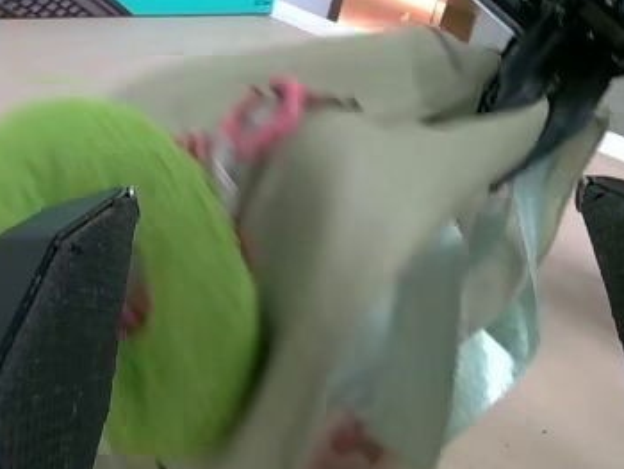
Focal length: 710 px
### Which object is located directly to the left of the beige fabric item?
A fuzzy, bright green object.

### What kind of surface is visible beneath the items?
The items are above a plain, pale surface with a slightly pinkish-beige tone.

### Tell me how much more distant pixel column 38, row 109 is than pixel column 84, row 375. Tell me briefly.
Roughly 3.9 cm farther from the camera.

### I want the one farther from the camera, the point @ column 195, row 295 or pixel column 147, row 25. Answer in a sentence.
My answer is pixel column 147, row 25.

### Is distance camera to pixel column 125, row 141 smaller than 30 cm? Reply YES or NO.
YES

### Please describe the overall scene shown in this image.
A blurry close-up shows a beige fabric item with pink details and black straps, beside a fuzzy, bright green object. Dark gripper fingers are visible at the left and right edges. A pale surface extends behind them, with a teal object near the top of the view.

